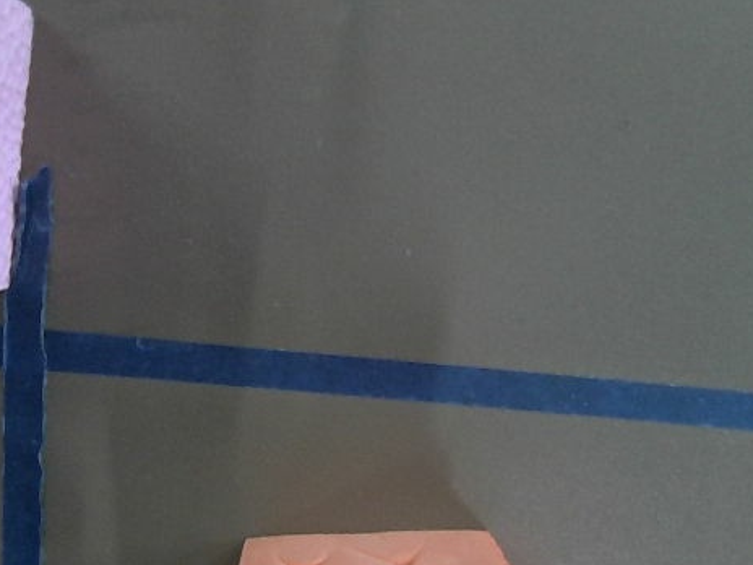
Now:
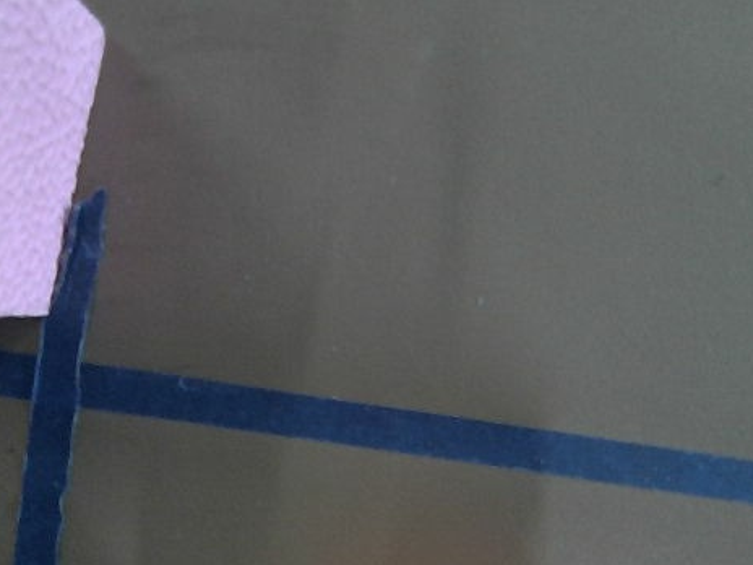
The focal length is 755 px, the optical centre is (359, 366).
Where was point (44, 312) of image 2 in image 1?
[5, 286]
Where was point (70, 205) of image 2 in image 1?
[17, 183]
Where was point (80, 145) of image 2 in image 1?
[20, 125]
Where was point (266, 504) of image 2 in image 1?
[225, 447]
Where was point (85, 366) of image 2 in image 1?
[48, 333]
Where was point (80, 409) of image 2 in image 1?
[48, 373]
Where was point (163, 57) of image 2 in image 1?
[93, 36]
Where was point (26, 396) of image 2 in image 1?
out of view
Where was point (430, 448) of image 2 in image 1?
[370, 389]
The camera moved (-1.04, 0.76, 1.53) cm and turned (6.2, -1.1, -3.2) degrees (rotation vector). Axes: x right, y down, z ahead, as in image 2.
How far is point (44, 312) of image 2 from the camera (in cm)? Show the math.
In image 1: (5, 286)
Lens distortion: small
Corrected for the turn = (5, 286) rotated by (-6.2, 1.1, 3.2) degrees = (28, 349)
Parallax in y = 349 - 312 = 37 px
Pixels from centre = 349 - 366 = -17 px
Depth = (focal length * move down - pixels from centre * move ahead) / parallax = (755 * 0.76 - (-17) * 1.53) / 37 = (573.8 - (-26.01)) / 37 = 599.81 / 37 = 16.2 cm
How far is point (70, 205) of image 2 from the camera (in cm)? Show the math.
In image 1: (17, 183)
Lens distortion: small
Corrected for the turn = (17, 183) rotated by (-6.2, 1.1, 3.2) degrees = (49, 251)
Parallax in y = 251 - 205 = 46 px
Pixels from centre = 251 - 366 = -115 px
Depth = (focal length * move down - pixels from centre * move ahead) / parallax = (755 * 0.76 - (-115) * 1.53) / 46 = (573.8 - (-175.95)) / 46 = 749.75 / 46 = 16.3 cm
